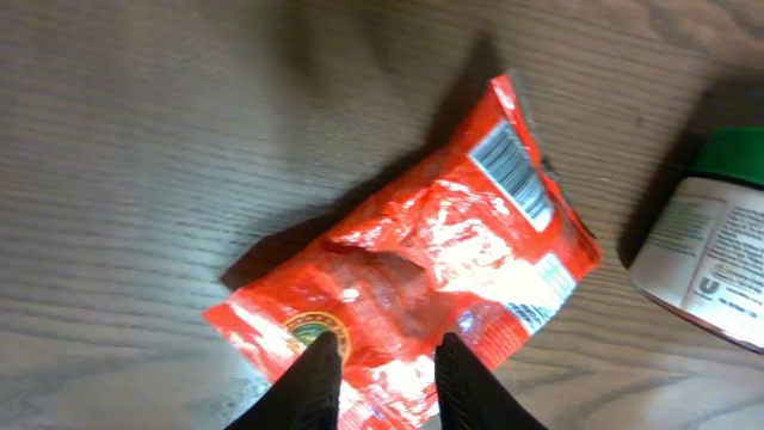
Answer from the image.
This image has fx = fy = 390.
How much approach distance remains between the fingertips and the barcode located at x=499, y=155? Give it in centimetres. 7.1
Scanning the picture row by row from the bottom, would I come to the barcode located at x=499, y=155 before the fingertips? no
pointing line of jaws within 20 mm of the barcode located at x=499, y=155 no
